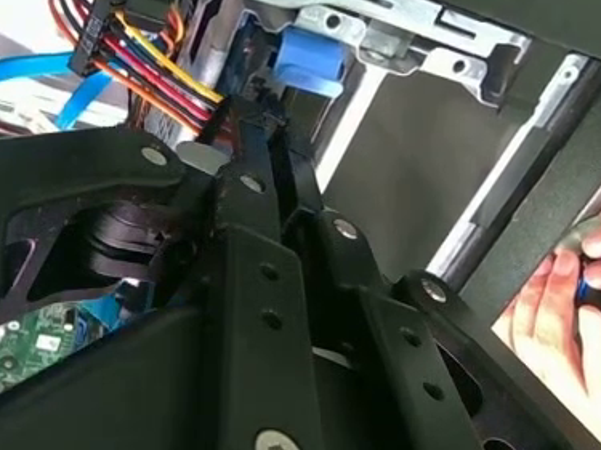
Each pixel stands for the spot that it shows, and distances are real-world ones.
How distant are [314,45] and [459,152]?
0.077 meters

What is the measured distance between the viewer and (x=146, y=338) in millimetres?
79

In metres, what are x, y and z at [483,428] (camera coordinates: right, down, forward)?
(0.028, 0.032, 0.106)

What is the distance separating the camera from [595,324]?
407 millimetres

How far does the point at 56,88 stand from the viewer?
30.2 cm

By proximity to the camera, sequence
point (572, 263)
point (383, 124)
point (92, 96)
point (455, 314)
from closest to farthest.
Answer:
point (455, 314), point (92, 96), point (383, 124), point (572, 263)

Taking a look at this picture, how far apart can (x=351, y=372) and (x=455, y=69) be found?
0.097m

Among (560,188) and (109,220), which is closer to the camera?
(109,220)

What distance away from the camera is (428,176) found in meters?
0.231

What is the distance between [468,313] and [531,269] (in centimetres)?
7.4

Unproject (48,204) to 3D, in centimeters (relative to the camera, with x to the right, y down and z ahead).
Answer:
(-3.5, -0.3, 8.6)

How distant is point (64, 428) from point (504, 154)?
0.460 feet

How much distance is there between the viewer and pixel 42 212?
0.280 ft

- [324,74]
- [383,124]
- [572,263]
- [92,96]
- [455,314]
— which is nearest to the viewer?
[455,314]

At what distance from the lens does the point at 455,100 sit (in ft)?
0.730

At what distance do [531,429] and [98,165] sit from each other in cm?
7.6

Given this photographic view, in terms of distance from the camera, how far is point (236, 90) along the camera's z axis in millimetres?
160

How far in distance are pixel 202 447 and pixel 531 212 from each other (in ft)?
0.439

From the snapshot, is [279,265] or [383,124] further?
[383,124]

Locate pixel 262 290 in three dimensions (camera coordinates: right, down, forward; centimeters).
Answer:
(-0.5, 0.9, 8.8)

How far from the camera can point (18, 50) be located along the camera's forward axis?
0.286 m

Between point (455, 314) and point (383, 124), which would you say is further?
point (383, 124)

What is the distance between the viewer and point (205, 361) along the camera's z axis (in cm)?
7.7
